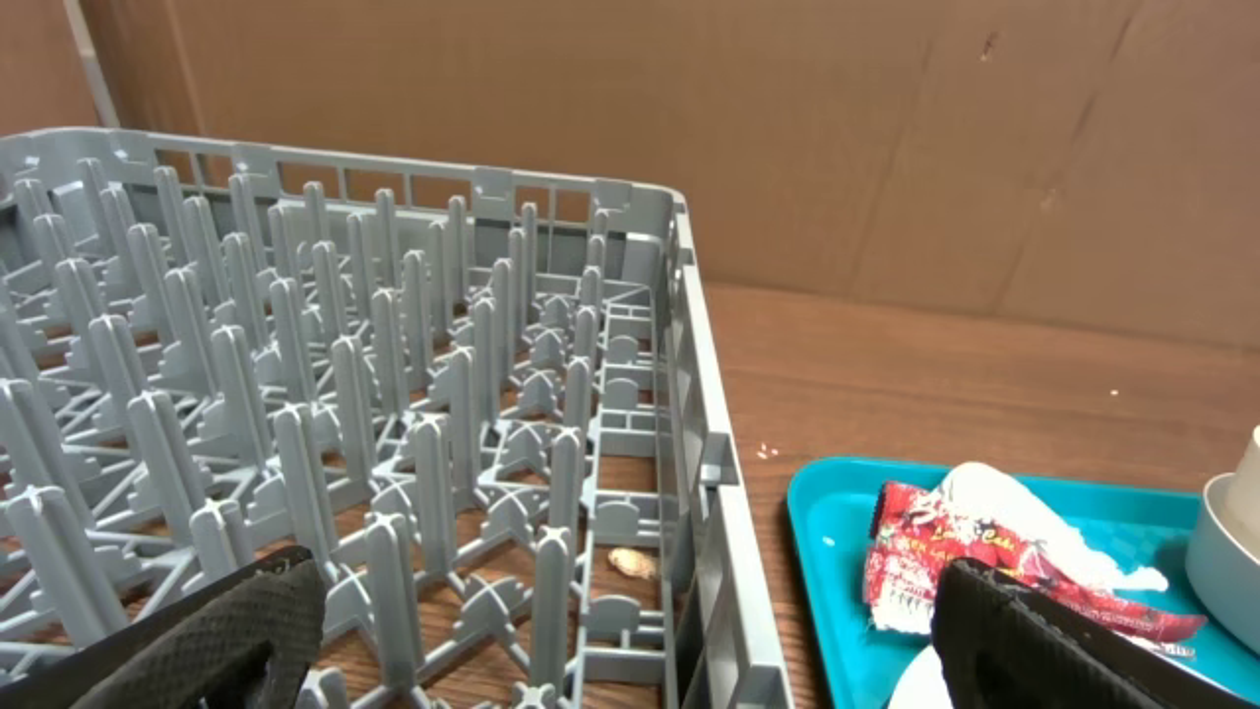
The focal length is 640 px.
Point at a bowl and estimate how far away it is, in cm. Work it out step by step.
Position in the image: (1223, 558)
Opposite edges: (1222, 475), (1222, 625)
Size in the image = 625 - 475 = 150 px
Actual size ≈ 7.1 cm
Distance from the camera = focal length · actual size / size in the image = 640 · 7.1 / 150 = 30.3 cm
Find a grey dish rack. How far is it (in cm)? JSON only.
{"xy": [304, 347], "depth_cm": 34.9}
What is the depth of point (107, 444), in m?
0.328
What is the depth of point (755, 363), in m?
0.492
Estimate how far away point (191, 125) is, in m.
0.578
